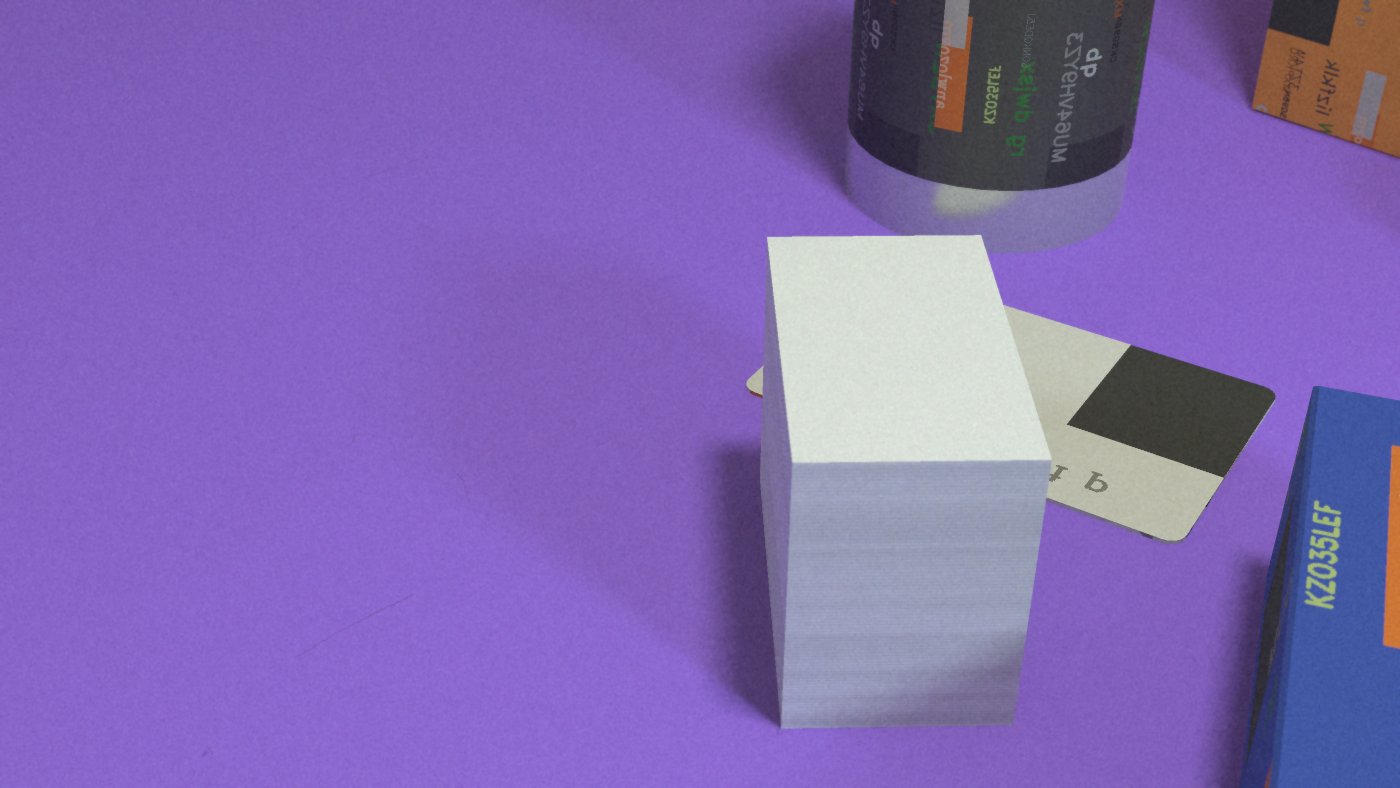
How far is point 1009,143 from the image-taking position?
0.36 meters

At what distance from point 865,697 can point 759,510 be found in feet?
0.18

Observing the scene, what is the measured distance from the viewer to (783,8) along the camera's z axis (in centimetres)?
48.4

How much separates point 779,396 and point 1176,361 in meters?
0.12

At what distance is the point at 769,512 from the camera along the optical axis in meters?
0.28

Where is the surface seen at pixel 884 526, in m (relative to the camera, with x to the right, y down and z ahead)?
(0.025, 0.018, 0.237)

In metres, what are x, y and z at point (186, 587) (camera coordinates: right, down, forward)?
(-0.083, 0.031, 0.283)

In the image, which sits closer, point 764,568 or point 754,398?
point 764,568

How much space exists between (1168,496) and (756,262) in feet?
0.35

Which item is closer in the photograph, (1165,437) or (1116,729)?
(1116,729)

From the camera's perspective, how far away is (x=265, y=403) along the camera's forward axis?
0.33 m

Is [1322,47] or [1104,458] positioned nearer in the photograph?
[1104,458]

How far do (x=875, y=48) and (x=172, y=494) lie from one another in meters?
0.17

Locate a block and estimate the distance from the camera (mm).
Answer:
[896,483], 233 mm

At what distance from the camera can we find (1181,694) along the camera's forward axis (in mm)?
264

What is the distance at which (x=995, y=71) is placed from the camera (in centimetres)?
35.0

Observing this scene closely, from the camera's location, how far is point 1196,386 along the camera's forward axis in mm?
331

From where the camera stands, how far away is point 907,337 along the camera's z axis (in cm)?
25.5
